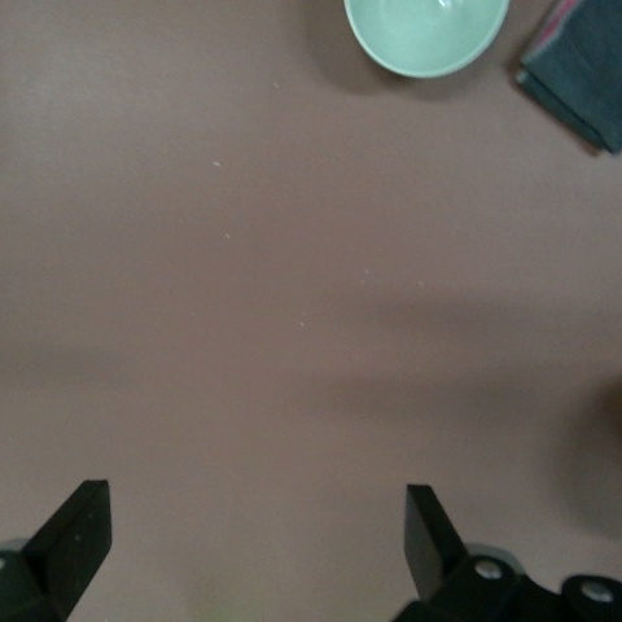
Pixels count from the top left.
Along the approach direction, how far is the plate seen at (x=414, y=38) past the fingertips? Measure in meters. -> about 0.274 m
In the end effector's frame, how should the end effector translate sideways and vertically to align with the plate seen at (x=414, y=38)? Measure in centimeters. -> right 11.1 cm and up 25.5 cm
